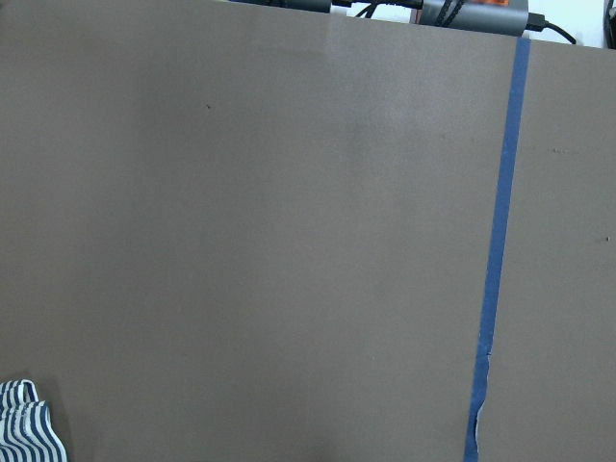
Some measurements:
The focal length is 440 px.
Question: How far is point (253, 149) from me, looking through this camera (meters)? Digits only.
Answer: 0.32

Question: depth from camera for point (344, 269)
Report lengths in meters. Digits only.
Answer: 0.31

Question: Depth of point (158, 436) from the viewer (meters)? Digits only.
Answer: 0.31

Question: What's the depth of point (495, 77) in this frame (meters)? Digits only.
Answer: 0.32

Question: Point (169, 159) closer than 0.46 metres to the lens?
Answer: Yes.

Question: what is the distance from camera to point (569, 19) minus the distance to point (317, 217)
Report lengths in meters. Digits only.
Answer: 0.10

